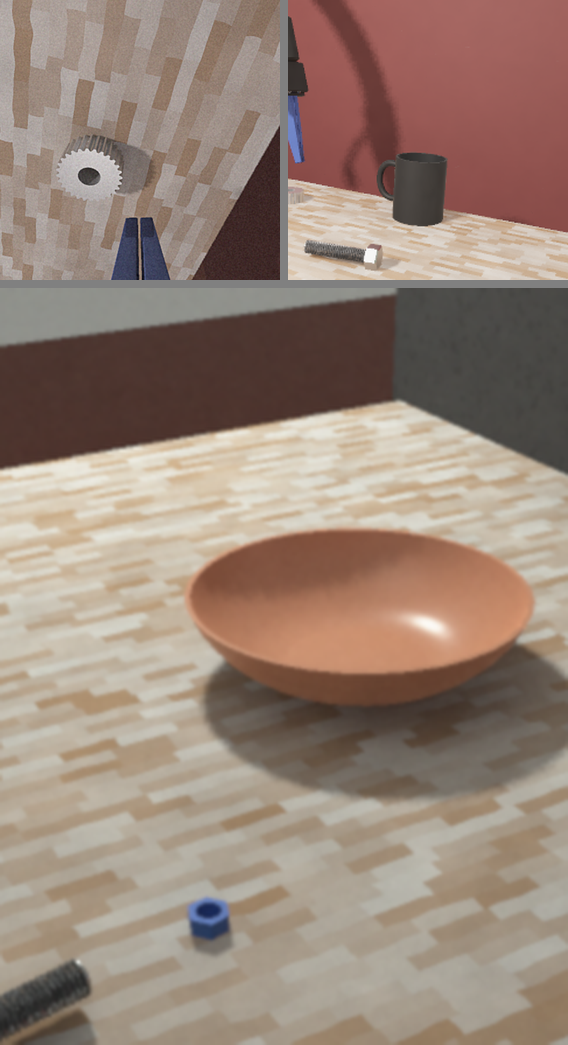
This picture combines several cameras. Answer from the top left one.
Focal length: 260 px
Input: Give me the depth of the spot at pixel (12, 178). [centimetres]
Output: ~19.3 centimetres
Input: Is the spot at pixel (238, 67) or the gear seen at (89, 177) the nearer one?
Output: the spot at pixel (238, 67)
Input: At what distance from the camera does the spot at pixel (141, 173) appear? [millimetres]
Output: ~189 millimetres
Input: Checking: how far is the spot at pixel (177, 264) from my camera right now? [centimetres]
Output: ~24.1 centimetres
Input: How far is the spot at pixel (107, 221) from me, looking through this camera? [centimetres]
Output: ~21.4 centimetres
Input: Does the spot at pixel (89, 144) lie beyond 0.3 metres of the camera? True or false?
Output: false
